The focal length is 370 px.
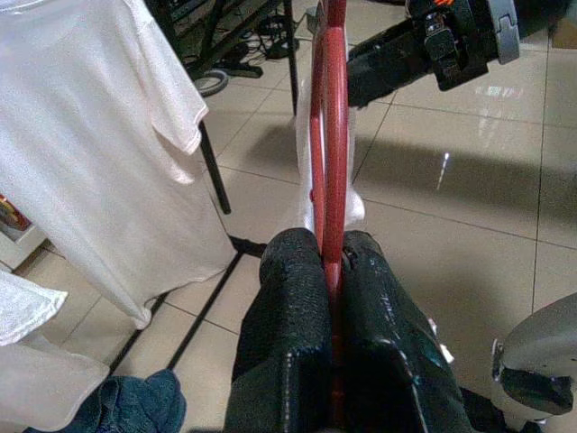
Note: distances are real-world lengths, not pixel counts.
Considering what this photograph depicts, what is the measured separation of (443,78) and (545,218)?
101.8 cm

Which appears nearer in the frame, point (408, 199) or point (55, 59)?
point (55, 59)

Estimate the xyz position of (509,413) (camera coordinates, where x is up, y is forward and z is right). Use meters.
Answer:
(-0.323, 0.607, 0.366)

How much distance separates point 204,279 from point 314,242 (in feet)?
3.371

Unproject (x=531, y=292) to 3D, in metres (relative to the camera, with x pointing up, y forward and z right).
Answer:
(-0.182, 0.904, 0.601)

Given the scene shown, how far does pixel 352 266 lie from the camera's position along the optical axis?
75 mm

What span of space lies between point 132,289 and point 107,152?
1.305 feet

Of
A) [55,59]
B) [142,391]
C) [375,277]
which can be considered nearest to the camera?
[375,277]

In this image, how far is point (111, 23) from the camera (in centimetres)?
52.9

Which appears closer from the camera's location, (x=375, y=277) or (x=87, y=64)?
(x=375, y=277)

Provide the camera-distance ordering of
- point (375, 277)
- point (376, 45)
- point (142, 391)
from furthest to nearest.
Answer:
point (142, 391) > point (376, 45) > point (375, 277)

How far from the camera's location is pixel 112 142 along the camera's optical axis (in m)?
0.655

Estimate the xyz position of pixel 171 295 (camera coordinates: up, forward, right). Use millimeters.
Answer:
(-220, 1060, -343)

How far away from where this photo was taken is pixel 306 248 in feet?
0.255

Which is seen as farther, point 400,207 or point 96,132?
point 400,207

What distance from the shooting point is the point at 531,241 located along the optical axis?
38.76 inches

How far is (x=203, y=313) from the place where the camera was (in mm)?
1000

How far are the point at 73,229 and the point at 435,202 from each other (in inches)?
37.14

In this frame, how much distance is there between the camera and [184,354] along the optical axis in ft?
3.085

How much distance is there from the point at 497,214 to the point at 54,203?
1092 millimetres

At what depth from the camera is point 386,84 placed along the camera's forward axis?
220 mm

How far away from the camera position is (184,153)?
27.82 inches

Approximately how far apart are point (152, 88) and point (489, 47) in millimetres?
537
